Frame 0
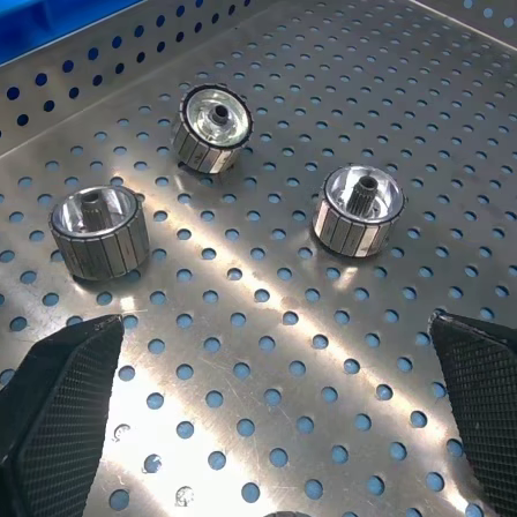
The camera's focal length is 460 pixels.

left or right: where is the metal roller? left
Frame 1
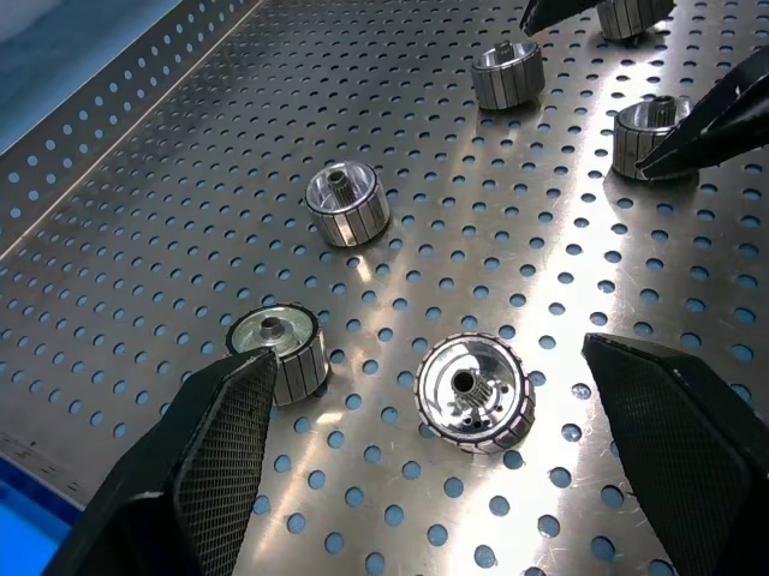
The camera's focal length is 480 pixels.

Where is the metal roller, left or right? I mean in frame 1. right
